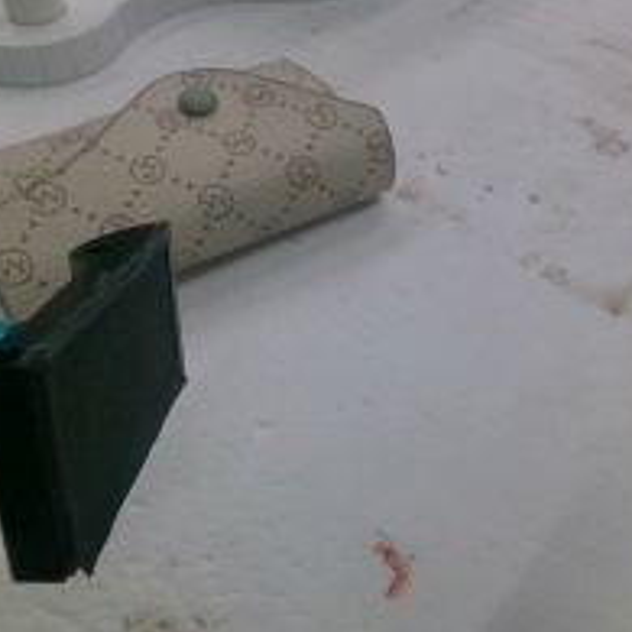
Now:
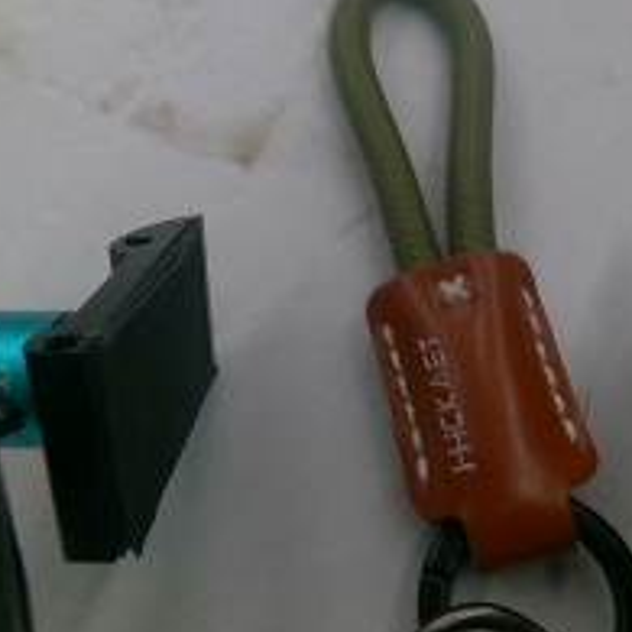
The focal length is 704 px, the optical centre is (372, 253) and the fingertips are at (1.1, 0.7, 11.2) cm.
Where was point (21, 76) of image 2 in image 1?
[470, 234]
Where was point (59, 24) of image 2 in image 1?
[491, 209]
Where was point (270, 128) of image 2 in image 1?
[629, 295]
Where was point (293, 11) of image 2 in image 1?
out of view
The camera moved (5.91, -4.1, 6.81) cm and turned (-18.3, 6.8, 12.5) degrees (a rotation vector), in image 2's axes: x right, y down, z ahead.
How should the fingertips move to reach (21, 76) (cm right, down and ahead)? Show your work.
Same point in image 1: (470, 234)
Lens distortion: small
Without the rotation = (470, 234) rotated by (18.3, -6.8, -12.5) degrees = (357, -11)
Shift in x = 357 − 21 = 336 px
Pixels from centre = 357 − 372 = -15 px
Depth = (focal length × move right − pixels from centre × move ahead) / shift = (704 × 5.91 − (-15) × 6.81) / 336 = (4160.64 − (-102.15)) / 336 = 4262.79 / 336 = 12.7 cm
Right of the camera = (x − centre x) × depth / focal length = (21 − 372) × 12.7 / 704 = -6.3 cm
Down from the camera = (y − centre y) × depth / focal length = (76 − 253) × 12.7 / 704 = -3.2 cm
Offset = (right, down, depth) − fingertips = (-6.3, -3.2, 12.7) − (1.1, 0.7, 11.2) = (-7.4, -3.9, 1.5) cm
Would the fingertips close on that exact spot? no
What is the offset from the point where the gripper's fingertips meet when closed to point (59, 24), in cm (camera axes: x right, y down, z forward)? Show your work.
Same point in image 1: (491, 209)
Lens distortion: small
Without the rotation = (491, 209) rotated by (18.3, -6.8, -12.5) degrees = (373, -44)
Shift in x = 373 − 59 = 314 px
Pixels from centre = 373 − 372 = 1 px
Depth = (focal length × move right − pixels from centre × move ahead) / shift = (704 × 5.91 − 1 × 6.81) / 314 = (4160.64 − 6.81) / 314 = 4153.83 / 314 = 13.2 cm
Right of the camera = (x − centre x) × depth / focal length = (59 − 372) × 13.2 / 704 = -5.9 cm
Down from the camera = (y − centre y) × depth / focal length = (24 − 253) × 13.2 / 704 = -4.3 cm
Offset = (right, down, depth) − fingertips = (-5.9, -4.3, 13.2) − (1.1, 0.7, 11.2) = (-7.0, -5.0, 2.0) cm
Would the fingertips close on that exact spot? no
